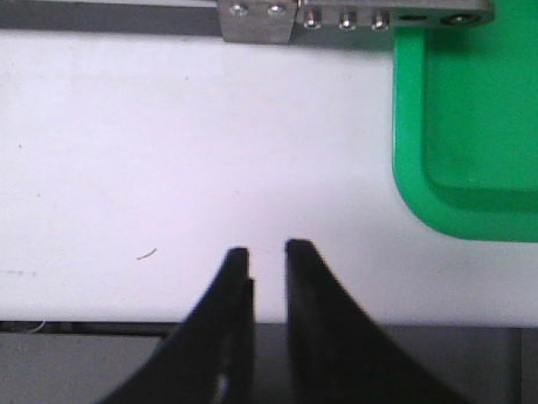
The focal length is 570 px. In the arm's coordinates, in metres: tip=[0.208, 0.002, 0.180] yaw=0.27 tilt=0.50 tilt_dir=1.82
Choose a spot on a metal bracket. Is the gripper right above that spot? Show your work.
Metal bracket: pixel (252, 16)
Spot straight below the gripper: (280, 289)
Gap right in the picture ≈ -0.007 m
Gap up in the picture ≈ 0.098 m
Picture right, in the arm's axes = (cos(yaw), sin(yaw)) = (cos(0.27), sin(0.27)) = (0.964, 0.267)
Picture up, in the arm's axes = (-sin(yaw), cos(yaw)) = (-0.267, 0.964)
Move = gap right × picture right + gap up × picture up = -0.007 × (0.964, 0.267) + 0.098 × (-0.267, 0.964) = (-0.033, 0.093) m
Target = tip + move = (0.208, 0.002) + (-0.033, 0.093) = (0.175, 0.095) m
Distance to move = √((-0.033)² + 0.093²) = 0.099 m
Lined up (within 0.02 m)? 0.099 ≥ 0.02, so no
